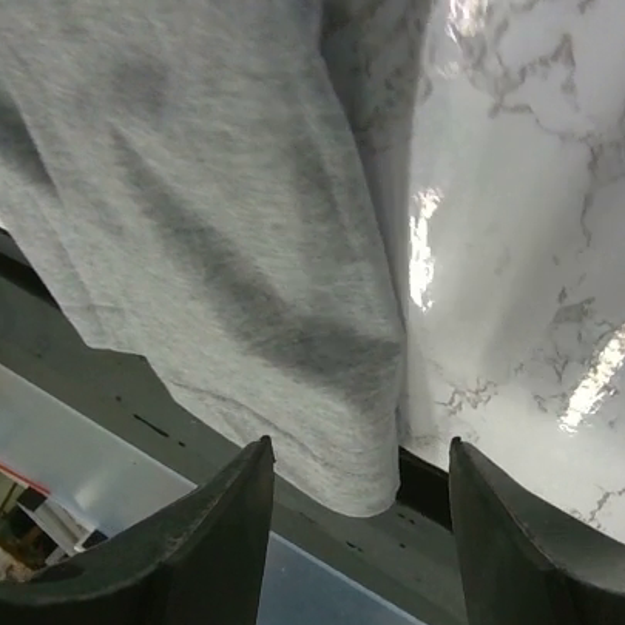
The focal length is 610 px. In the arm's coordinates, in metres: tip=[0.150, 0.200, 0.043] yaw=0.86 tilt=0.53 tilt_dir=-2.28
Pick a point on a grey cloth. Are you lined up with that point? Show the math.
Grey cloth: pixel (159, 147)
Going straight down, the gripper lands at: (425, 360)
Offset right in the picture ≈ -0.050 m
Offset up in the picture ≈ 0.065 m
Picture right, in the arm's axes = (cos(yaw), sin(yaw)) = (cos(0.86), sin(0.86)) = (0.652, 0.758)
Picture up, in the arm's axes = (-sin(yaw), cos(yaw)) = (-0.758, 0.652)
Move = offset right * picture right + offset up * picture up = -0.050 * (0.652, 0.758) + 0.065 * (-0.758, 0.652) = (-0.082, 0.004) m
Goal = tip + move = (0.150, 0.200) + (-0.082, 0.004) = (0.068, 0.204) m
Distance to move = sqrt((-0.082)^2 + 0.004^2) = 0.082 m
Lined up (within 0.02 m)? 0.082 >= 0.02, so no
